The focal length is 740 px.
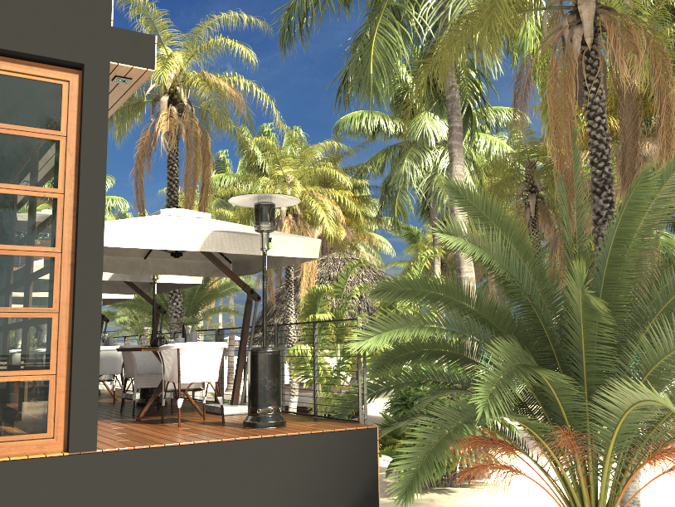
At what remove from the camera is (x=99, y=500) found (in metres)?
5.44

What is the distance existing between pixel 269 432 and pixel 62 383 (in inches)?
71.2

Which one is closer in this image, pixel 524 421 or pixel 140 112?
pixel 524 421

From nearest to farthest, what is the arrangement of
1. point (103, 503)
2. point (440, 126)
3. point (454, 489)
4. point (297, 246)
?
point (103, 503), point (297, 246), point (454, 489), point (440, 126)

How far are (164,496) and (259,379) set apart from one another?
4.68 ft

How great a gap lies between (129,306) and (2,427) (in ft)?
62.7

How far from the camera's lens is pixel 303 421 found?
726 centimetres

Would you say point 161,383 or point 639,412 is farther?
point 161,383

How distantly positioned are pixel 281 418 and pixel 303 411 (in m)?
21.7

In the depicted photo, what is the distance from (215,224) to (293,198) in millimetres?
1178

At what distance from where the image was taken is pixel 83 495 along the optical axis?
538 cm

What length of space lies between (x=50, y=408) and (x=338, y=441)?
244 centimetres

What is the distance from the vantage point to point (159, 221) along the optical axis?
7452mm

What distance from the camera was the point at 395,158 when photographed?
34.9 m

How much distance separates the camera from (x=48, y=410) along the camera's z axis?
5.39 metres

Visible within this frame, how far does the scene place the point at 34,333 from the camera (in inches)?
213

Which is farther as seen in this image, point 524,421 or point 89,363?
point 524,421

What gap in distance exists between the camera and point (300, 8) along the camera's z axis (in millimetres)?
16661

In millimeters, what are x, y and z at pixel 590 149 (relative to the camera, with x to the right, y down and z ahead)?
(3502, -1433, 10071)

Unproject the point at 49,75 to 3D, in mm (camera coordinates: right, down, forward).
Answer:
(-2213, -1370, 5644)

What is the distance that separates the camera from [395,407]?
13.8 meters

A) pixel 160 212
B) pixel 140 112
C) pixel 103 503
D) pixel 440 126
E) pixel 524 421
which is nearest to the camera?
pixel 103 503

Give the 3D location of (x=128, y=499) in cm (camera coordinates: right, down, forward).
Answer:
(-155, 183, 554)
